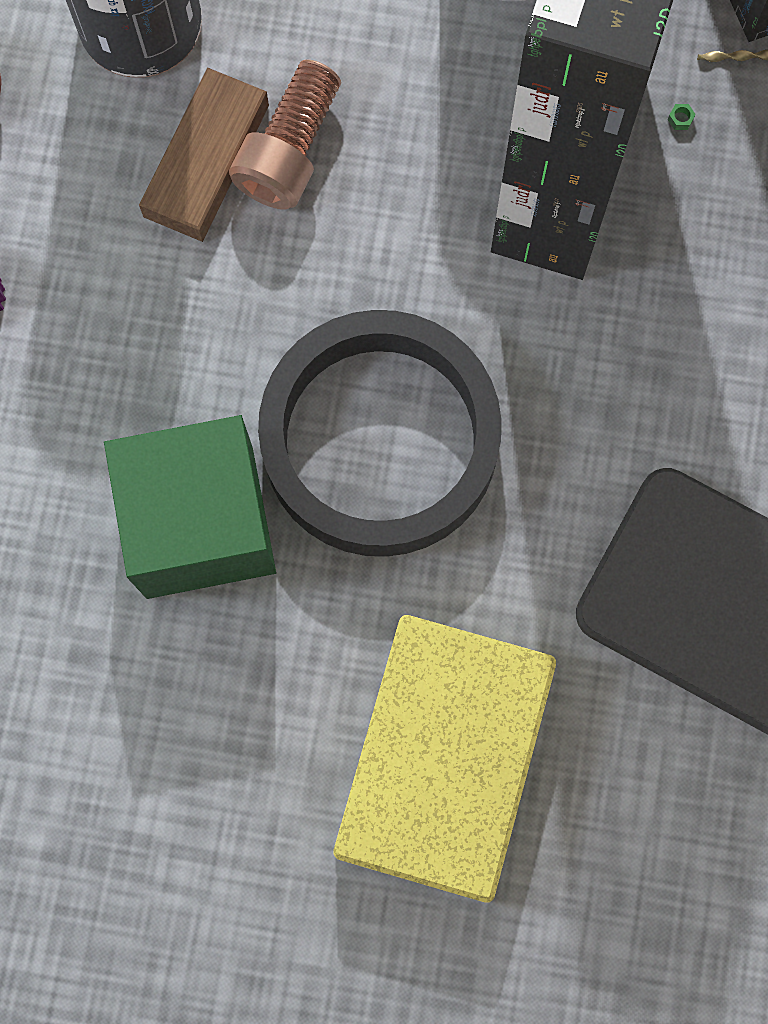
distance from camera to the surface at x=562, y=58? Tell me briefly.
20.5 inches.
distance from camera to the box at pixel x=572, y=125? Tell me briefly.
22.1 inches.
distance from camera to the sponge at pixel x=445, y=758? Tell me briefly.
24.7 inches.
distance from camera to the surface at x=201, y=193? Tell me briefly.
27.0 inches.
